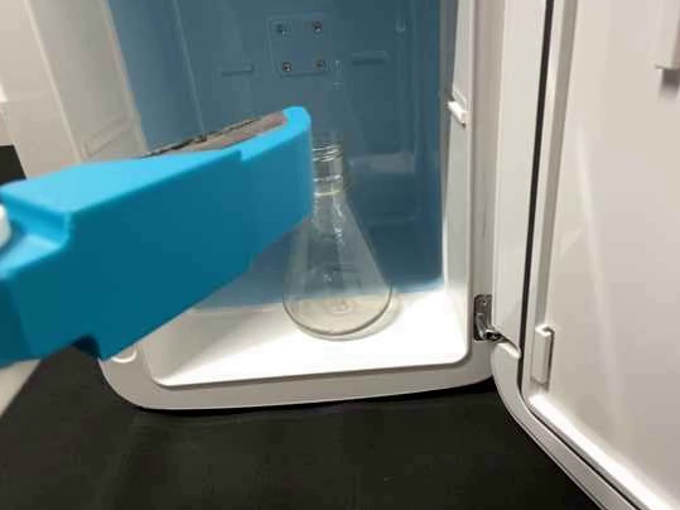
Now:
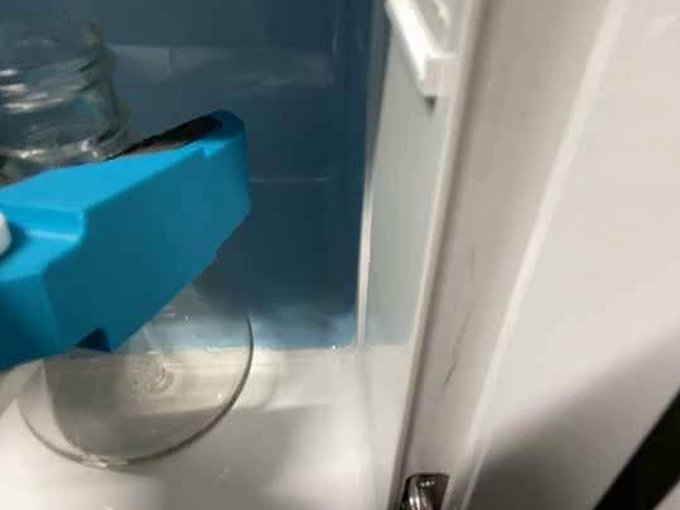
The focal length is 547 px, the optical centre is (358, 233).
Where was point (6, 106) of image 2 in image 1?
[316, 152]
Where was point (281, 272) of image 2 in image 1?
[402, 261]
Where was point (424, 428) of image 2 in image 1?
[476, 265]
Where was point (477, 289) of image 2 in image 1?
[486, 190]
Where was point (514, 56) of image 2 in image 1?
[482, 110]
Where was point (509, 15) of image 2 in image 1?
[479, 100]
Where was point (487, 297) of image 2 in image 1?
[489, 192]
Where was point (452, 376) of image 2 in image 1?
[483, 234]
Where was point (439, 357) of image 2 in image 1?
[477, 224]
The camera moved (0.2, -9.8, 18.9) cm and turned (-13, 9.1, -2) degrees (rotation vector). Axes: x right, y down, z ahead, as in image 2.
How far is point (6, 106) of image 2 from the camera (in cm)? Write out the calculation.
Match in image 1: (316, 152)
Lens distortion: small
With the camera's turn undone = (316, 152) rotated by (13, -9.1, 2) degrees = (226, 11)
Shift in x = 226 − 6 = 220 px
Pixels from centre = 226 − 358 = -132 px
Depth = (focal length × move right − pixels from centre × move ahead) ÷ shift = (547 × 0.2 − (-132) × 18.9) ÷ 220 = (109.4 − (-2494.8)) ÷ 220 = 2604.2 ÷ 220 = 11.8 cm
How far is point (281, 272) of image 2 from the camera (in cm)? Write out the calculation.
Match in image 1: (402, 261)
Lens distortion: small
With the camera's turn undone = (402, 261) rotated by (13, -9.1, 2) degrees = (316, 136)
Shift in y = 136 − 272 = -136 px
Pixels from centre = 136 − 233 = -97 px
Depth = (focal length × move down − pixels from centre × move ahead) ÷ shift = (547 × (-9.8) − (-97) × 18.9) ÷ (-136) = (-5360.6 − (-1833.3)) ÷ (-136) = -3527.3 ÷ (-136) = 25.9 cm
